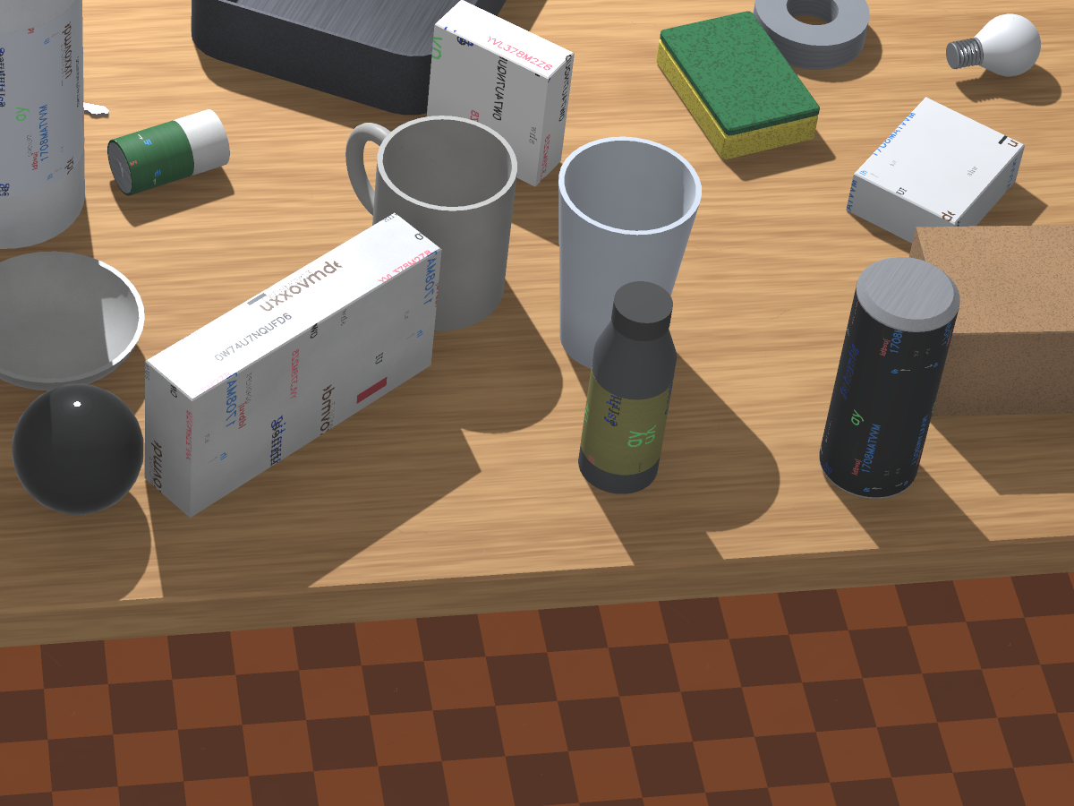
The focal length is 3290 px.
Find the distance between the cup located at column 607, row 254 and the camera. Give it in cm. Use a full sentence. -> The camera is separated from the cup located at column 607, row 254 by 172 cm.
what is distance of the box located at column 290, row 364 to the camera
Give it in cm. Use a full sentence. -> The estimated depth of the box located at column 290, row 364 from the camera is 168 cm.
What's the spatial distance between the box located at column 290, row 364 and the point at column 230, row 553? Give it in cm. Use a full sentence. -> The segment joining the box located at column 290, row 364 and the point at column 230, row 553 has a length of 10 cm.
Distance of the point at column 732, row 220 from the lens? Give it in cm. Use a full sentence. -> Measured from the camera, the point at column 732, row 220 is 189 cm away.
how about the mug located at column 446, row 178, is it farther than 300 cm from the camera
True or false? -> False
